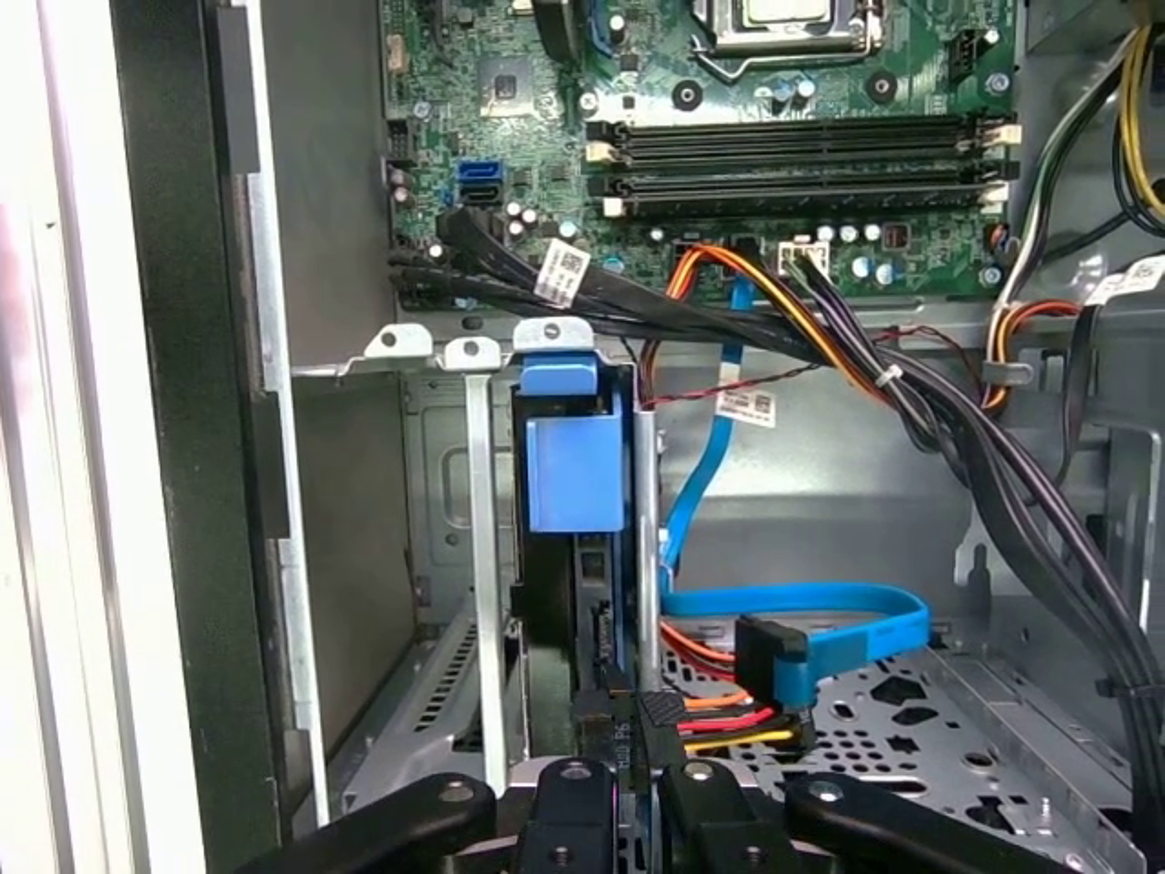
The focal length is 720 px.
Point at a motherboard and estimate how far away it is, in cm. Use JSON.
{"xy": [843, 132], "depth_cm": 27.6}
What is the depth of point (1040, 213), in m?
0.278
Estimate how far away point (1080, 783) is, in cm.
20.7
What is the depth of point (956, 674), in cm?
27.2
